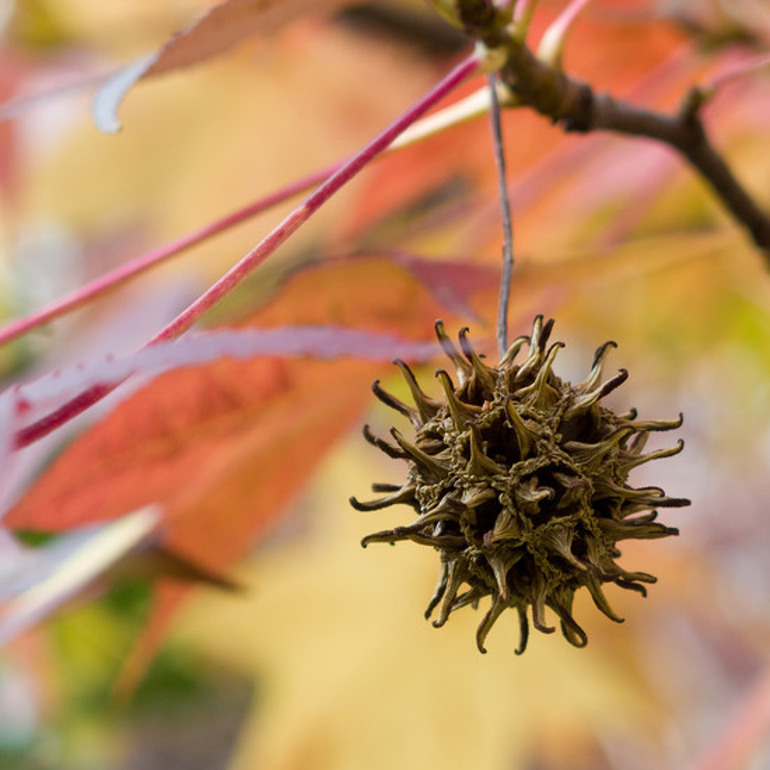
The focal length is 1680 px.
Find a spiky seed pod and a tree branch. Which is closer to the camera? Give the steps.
Spiky seed pod: at (521, 483), depth ≈ 16.1 cm
Tree branch: at (641, 122), depth ≈ 18.6 cm
Compare the depths: 16.1 < 18.6
Closer to the camera: spiky seed pod
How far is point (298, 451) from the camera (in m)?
0.207
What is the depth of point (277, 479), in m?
0.209
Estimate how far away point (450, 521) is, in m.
0.163
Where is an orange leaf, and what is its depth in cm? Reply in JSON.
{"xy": [231, 426], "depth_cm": 19.4}
